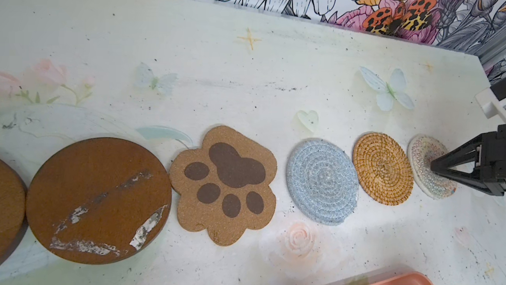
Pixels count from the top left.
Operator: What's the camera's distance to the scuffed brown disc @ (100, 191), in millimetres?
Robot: 236 mm
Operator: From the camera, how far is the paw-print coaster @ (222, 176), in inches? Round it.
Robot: 11 in
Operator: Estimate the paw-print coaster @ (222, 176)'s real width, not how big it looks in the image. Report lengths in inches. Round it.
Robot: 5 in
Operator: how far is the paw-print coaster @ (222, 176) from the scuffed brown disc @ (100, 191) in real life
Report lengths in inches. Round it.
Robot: 4 in
